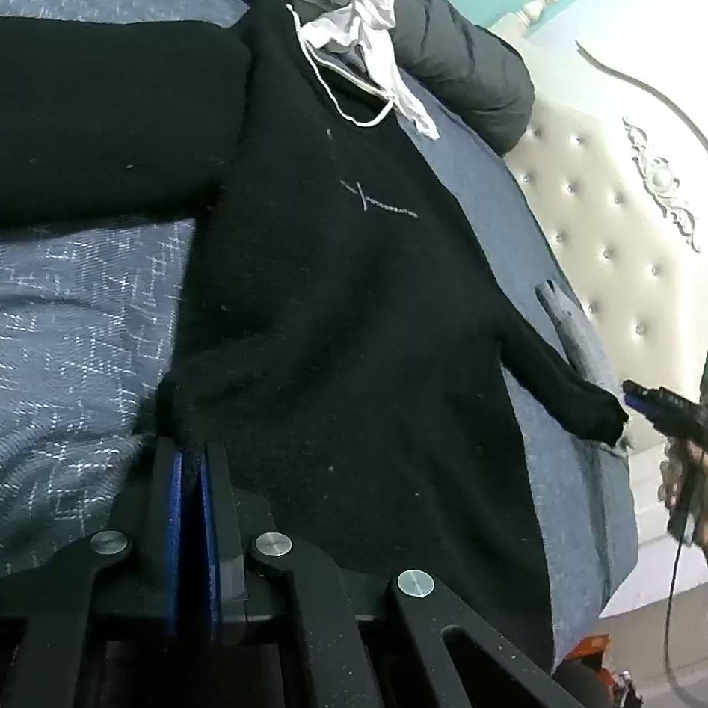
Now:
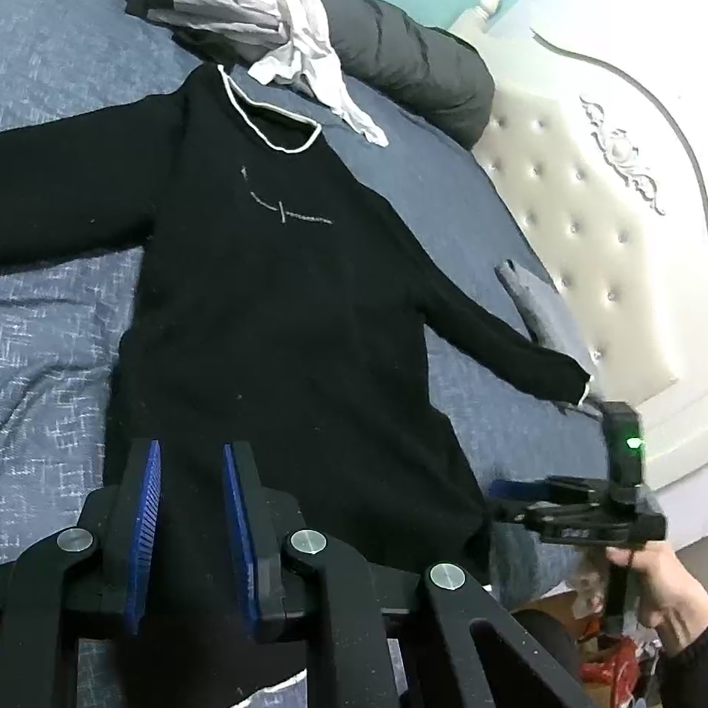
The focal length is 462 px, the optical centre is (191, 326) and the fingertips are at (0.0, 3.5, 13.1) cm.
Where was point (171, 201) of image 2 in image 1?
[243, 159]
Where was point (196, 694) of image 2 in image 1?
out of view
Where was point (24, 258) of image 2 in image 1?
[13, 219]
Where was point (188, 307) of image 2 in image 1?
[268, 309]
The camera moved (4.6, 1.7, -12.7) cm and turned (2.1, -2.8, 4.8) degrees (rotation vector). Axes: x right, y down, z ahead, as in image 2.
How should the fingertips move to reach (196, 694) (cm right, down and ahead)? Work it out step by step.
Match in image 1: out of view, so can't triangulate
Depth by eye ≈ 17.1 cm
Right of the camera ≈ 0.3 cm
Down from the camera ≈ 17.9 cm
Offset = (right, down, depth) - fingertips = (0.3, 17.9, 17.1) - (0.0, 3.5, 13.1) = (0.3, 14.4, 4.0) cm
Between the fingers? no
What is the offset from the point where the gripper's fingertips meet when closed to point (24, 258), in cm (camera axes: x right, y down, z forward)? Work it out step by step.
Match in image 1: (13, 219)
Lens distortion: too large to triangulate
Depth by eye ≈ 28.0 cm
Right of the camera ≈ -10.7 cm
Down from the camera ≈ -4.3 cm
Offset = (right, down, depth) - fingertips = (-10.7, -4.3, 28.0) - (0.0, 3.5, 13.1) = (-10.7, -7.8, 14.9) cm
Between the fingers? no
